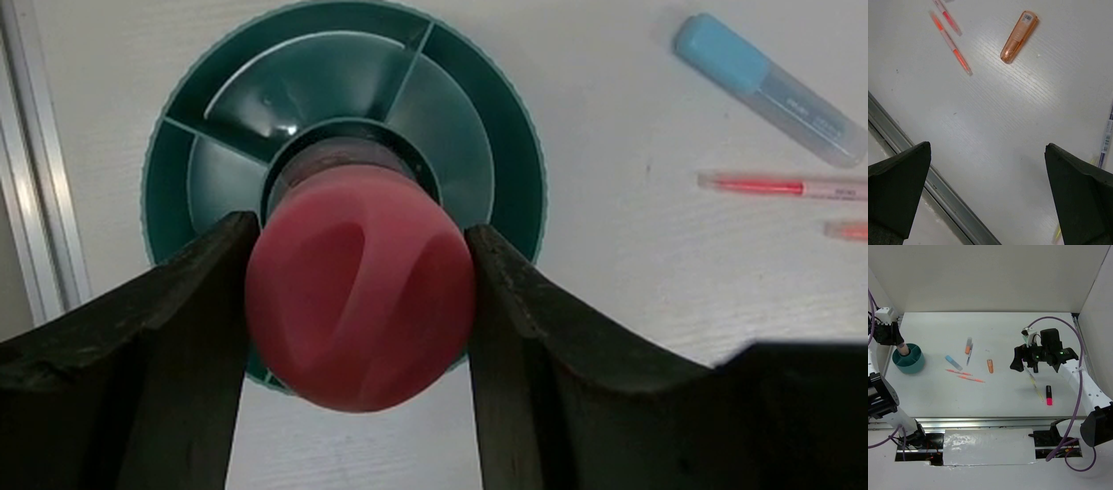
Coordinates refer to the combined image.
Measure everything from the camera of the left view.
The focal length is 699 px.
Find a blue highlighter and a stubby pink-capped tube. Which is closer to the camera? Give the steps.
Blue highlighter: at (771, 89), depth ≈ 34.9 cm
Stubby pink-capped tube: at (358, 290), depth ≈ 12.1 cm
Compare the depths: 12.1 < 34.9
Answer: stubby pink-capped tube
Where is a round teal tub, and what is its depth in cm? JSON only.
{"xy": [521, 151], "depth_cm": 26.1}
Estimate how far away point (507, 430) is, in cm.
9.1
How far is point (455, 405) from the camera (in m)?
0.36
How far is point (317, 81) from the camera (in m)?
0.25
